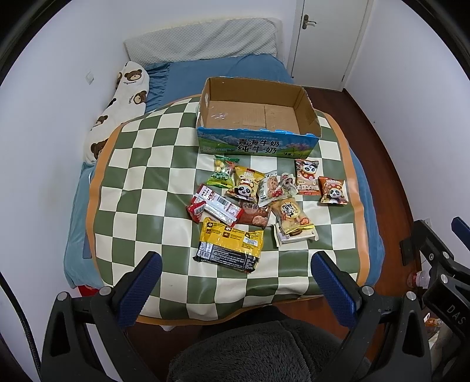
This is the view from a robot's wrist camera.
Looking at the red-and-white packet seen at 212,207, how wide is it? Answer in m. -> around 0.043 metres
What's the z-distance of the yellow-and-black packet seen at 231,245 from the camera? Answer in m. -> around 0.337 metres
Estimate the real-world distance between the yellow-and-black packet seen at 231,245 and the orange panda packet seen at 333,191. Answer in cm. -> around 26.7 centimetres
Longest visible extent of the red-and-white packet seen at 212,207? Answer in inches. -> around 4.1 inches
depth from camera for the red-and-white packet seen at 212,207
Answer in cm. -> around 36.9 centimetres
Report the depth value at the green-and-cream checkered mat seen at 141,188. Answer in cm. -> around 38.0 centimetres
